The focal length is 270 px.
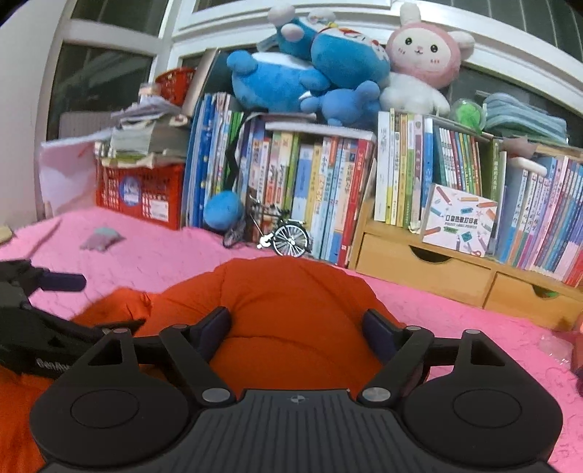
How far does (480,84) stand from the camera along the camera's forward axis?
16.52 inches

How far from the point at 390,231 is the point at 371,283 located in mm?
90

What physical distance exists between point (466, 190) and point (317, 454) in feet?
1.625

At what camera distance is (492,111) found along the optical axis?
1.217 feet

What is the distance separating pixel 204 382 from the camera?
60 mm

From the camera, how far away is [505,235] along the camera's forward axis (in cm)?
36.4

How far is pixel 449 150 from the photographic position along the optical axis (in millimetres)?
408

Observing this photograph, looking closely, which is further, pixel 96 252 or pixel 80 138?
pixel 80 138

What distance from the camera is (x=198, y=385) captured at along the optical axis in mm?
58

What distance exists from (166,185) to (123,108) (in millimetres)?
417

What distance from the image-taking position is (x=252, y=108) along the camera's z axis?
468 mm

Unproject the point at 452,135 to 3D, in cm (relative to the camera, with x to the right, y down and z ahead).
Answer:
(27.3, -20.2, 39.6)

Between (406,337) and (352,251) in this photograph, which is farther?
(352,251)

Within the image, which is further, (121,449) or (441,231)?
(441,231)

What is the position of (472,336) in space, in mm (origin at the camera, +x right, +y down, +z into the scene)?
(62, 31, 79)

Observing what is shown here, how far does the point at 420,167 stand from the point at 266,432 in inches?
18.94

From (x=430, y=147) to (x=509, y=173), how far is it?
0.507 feet

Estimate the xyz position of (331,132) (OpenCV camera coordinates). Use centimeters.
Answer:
(5.7, -19.9, 43.1)

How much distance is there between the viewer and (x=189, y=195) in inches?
20.75

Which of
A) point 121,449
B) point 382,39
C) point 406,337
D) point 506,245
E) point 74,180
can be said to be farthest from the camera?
point 74,180

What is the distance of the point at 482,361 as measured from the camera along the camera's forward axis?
70mm

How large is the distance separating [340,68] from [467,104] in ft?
0.839

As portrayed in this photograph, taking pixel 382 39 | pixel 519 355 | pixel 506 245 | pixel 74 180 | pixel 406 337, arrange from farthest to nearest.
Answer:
pixel 74 180 > pixel 382 39 > pixel 506 245 > pixel 519 355 > pixel 406 337
